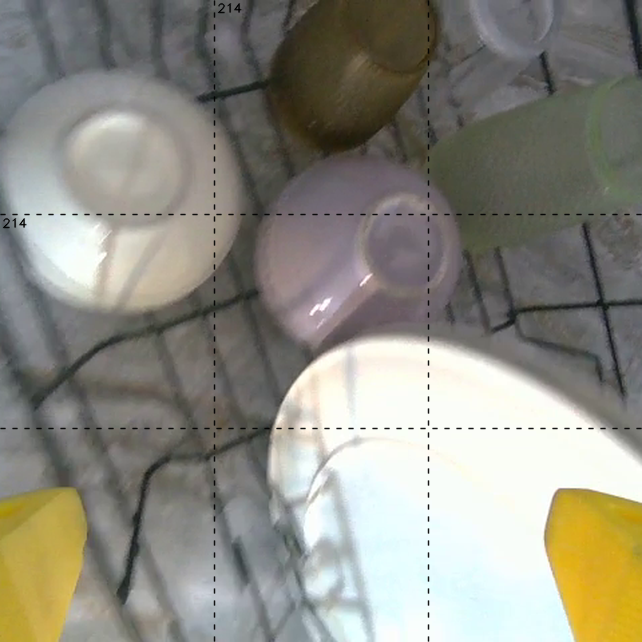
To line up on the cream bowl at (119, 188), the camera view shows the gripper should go up.
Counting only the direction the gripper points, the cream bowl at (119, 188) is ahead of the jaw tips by 6 inches.
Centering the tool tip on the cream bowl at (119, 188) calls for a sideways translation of 3 inches to the left.
